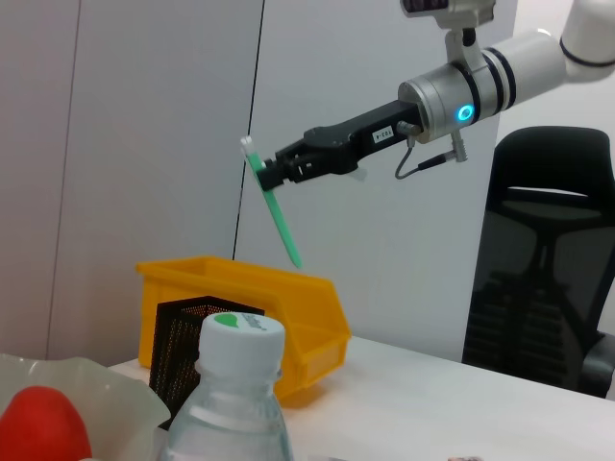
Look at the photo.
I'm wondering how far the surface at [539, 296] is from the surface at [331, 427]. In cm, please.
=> 129.6
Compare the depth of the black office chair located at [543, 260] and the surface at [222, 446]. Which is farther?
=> black office chair located at [543, 260]
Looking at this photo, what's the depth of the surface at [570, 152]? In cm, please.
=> 168.5
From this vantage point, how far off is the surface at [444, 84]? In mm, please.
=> 503
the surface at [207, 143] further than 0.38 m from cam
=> Yes
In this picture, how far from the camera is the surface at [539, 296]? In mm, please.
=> 1686
